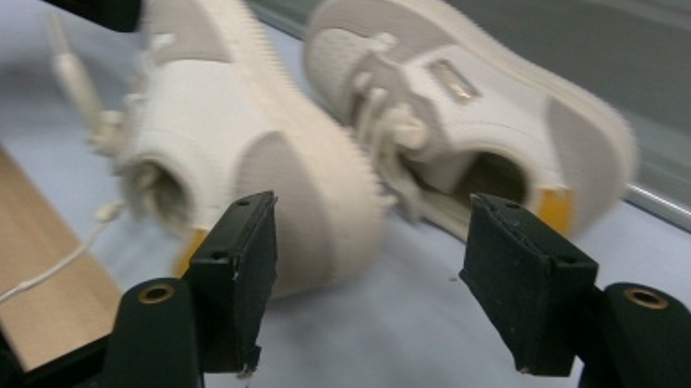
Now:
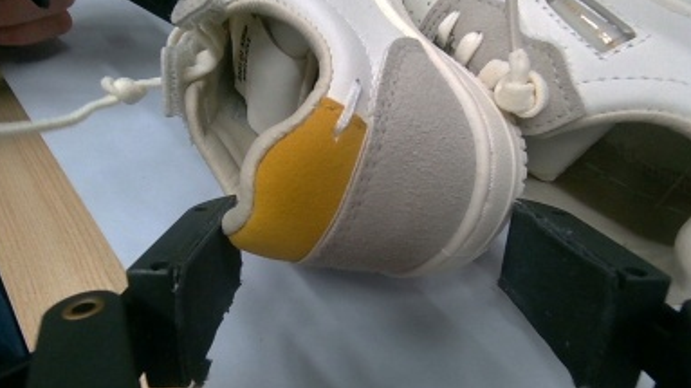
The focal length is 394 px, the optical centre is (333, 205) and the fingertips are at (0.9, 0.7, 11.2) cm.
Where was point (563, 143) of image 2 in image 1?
[449, 167]
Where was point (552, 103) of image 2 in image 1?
[432, 140]
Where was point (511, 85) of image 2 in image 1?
[403, 127]
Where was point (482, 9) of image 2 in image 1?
[385, 72]
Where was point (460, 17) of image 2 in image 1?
[371, 76]
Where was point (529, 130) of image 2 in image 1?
[419, 158]
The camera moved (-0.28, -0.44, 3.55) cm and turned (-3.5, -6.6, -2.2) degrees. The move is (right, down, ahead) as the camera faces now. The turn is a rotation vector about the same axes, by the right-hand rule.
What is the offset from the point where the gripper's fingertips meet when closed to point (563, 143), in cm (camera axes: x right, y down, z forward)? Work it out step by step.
In image 1: (449, 167)
Lens distortion: small
With the camera's turn undone = (449, 167) rotated by (3.5, 6.6, 2.2) degrees = (503, 146)
Parallax in x = 503 − 563 = -60 px
Pixels from centre = 503 − 333 = 170 px
Depth = (focal length × move right − pixels from centre × move ahead) ÷ parallax = (394 × (-0.28) − 170 × 3.55) ÷ (-60) = (-110.32 − 603.5) ÷ (-60) = -713.82 ÷ (-60) = 11.9 cm
Right of the camera = (x − centre x) × depth ÷ focal length = (563 − 333) × 11.9 ÷ 394 = 6.9 cm
Down from the camera = (y − centre y) × depth ÷ focal length = (143 − 205) × 11.9 ÷ 394 = -1.9 cm
Offset = (right, down, depth) − fingertips = (6.9, -1.9, 11.9) − (0.9, 0.7, 11.2) = (6.0, -2.6, 0.7) cm
Between the fingers? no
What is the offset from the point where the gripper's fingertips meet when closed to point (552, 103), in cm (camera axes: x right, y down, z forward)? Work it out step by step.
In image 1: (432, 140)
Lens distortion: small
With the camera's turn undone = (432, 140) rotated by (3.5, 6.6, 2.2) degrees = (487, 117)
Parallax in x = 487 − 552 = -65 px
Pixels from centre = 487 − 333 = 154 px
Depth = (focal length × move right − pixels from centre × move ahead) ÷ parallax = (394 × (-0.28) − 154 × 3.55) ÷ (-65) = (-110.32 − 546.7) ÷ (-65) = -657.02 ÷ (-65) = 10.1 cm
Right of the camera = (x − centre x) × depth ÷ focal length = (552 − 333) × 10.1 ÷ 394 = 5.6 cm
Down from the camera = (y − centre y) × depth ÷ focal length = (103 − 205) × 10.1 ÷ 394 = -2.6 cm
Offset = (right, down, depth) − fingertips = (5.6, -2.6, 10.1) − (0.9, 0.7, 11.2) = (4.7, -3.3, -1.1) cm
Between the fingers? no
